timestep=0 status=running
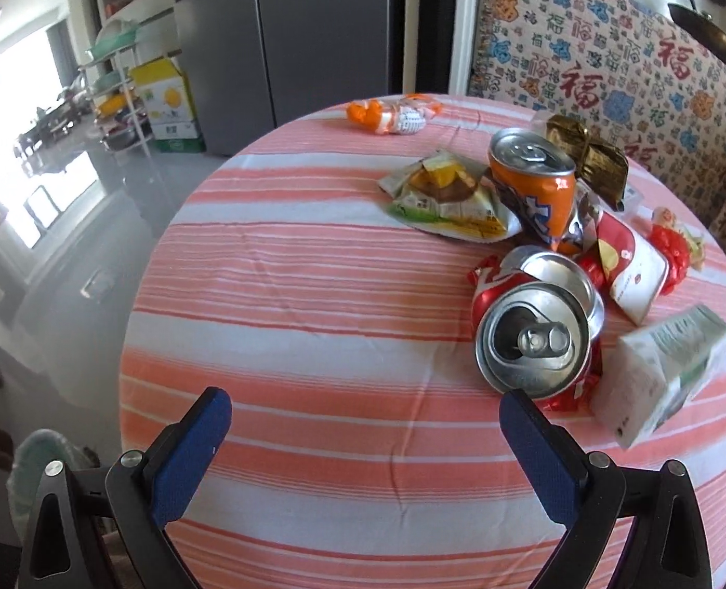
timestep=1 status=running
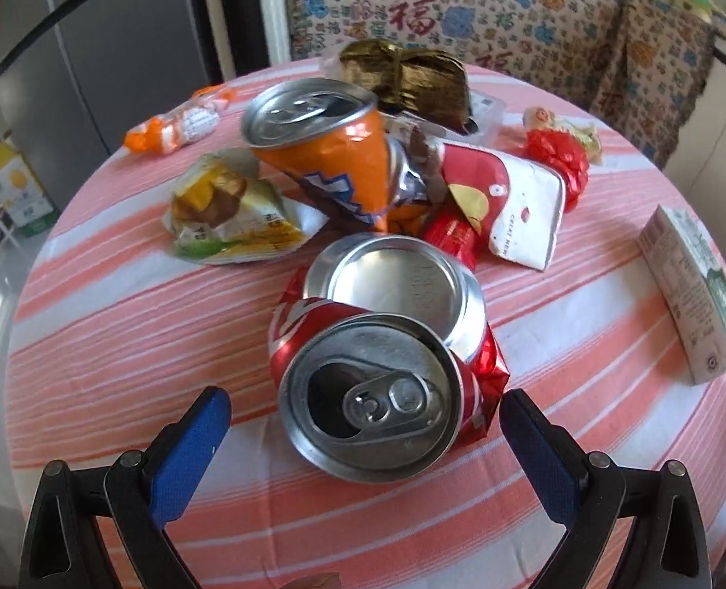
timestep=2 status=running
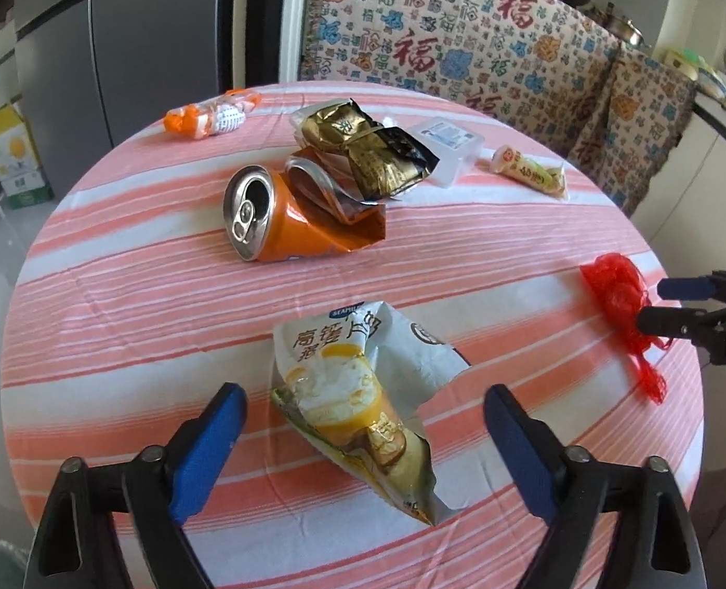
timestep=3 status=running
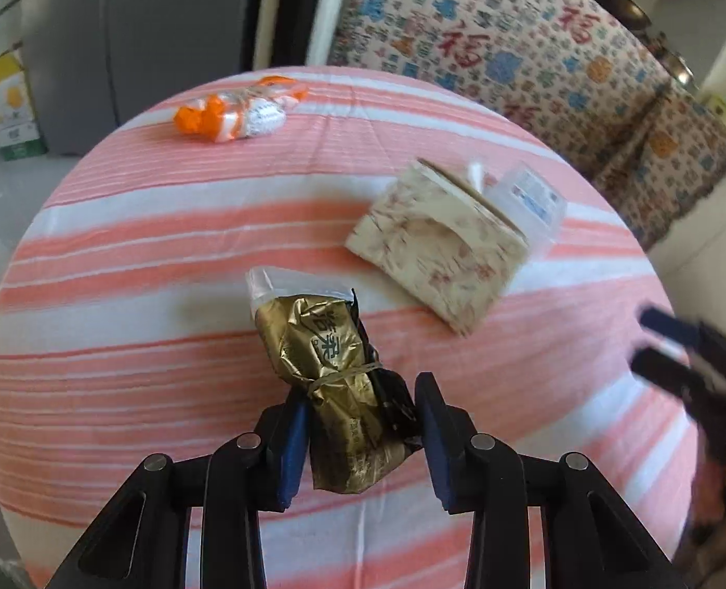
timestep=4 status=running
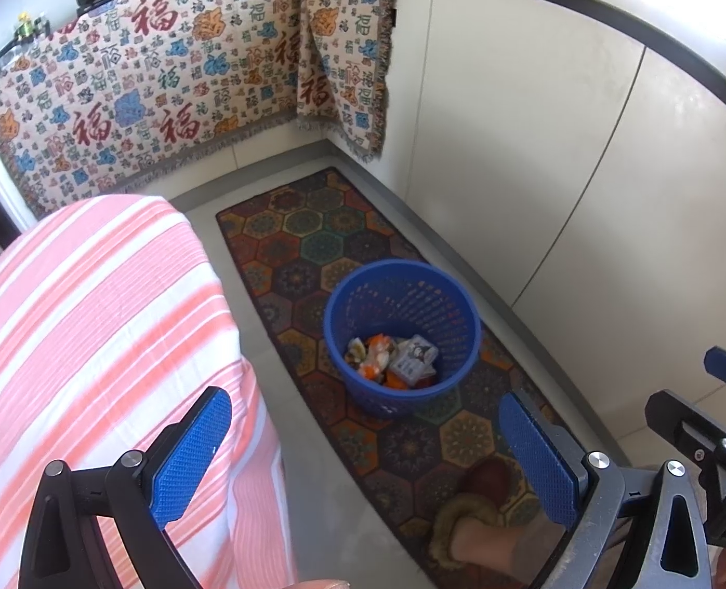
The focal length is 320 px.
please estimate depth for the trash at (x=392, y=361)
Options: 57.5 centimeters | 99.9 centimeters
57.5 centimeters
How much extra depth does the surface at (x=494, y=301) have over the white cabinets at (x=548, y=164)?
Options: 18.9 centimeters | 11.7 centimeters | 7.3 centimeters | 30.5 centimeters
30.5 centimeters
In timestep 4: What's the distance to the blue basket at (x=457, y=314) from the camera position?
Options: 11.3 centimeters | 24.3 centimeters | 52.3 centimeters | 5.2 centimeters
52.3 centimeters
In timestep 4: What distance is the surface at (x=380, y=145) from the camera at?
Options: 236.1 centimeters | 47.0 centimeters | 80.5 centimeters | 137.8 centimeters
80.5 centimeters
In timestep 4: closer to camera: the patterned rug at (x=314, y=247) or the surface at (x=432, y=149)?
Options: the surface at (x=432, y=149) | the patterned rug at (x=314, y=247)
the surface at (x=432, y=149)
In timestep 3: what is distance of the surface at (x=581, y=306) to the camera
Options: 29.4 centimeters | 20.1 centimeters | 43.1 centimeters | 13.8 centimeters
20.1 centimeters
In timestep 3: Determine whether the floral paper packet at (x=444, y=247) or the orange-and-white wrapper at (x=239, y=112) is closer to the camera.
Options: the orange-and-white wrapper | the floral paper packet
the floral paper packet
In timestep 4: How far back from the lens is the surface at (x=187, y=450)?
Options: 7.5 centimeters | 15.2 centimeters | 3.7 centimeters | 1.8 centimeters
7.5 centimeters
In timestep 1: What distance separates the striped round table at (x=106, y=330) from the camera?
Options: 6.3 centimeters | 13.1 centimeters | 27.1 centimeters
13.1 centimeters
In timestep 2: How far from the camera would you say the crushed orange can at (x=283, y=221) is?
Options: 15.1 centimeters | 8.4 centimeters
15.1 centimeters
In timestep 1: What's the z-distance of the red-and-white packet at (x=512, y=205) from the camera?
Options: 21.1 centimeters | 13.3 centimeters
13.3 centimeters
